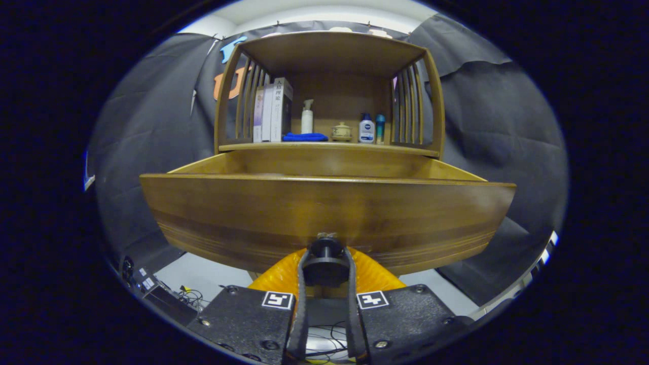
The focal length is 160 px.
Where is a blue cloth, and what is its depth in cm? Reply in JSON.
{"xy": [310, 137], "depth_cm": 52.6}
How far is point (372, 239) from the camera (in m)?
0.16
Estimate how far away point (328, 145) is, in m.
0.33
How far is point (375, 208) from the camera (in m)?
0.15
